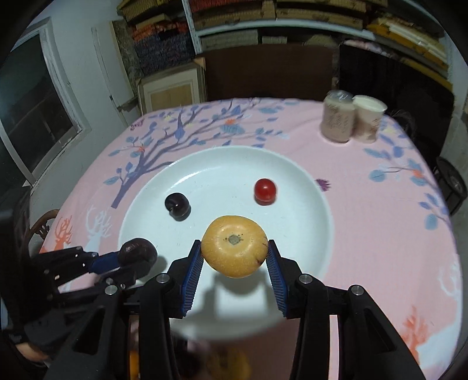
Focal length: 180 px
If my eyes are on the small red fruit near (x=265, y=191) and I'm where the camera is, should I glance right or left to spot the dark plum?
left

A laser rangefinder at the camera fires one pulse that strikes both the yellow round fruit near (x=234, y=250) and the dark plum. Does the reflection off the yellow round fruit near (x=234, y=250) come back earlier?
yes

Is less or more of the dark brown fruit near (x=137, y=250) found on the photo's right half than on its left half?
less

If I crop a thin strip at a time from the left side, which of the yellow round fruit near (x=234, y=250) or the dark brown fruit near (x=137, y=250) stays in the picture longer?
the yellow round fruit

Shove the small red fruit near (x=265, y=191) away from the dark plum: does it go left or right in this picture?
right

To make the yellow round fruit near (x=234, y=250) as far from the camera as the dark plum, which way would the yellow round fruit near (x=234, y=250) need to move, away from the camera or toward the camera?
away from the camera

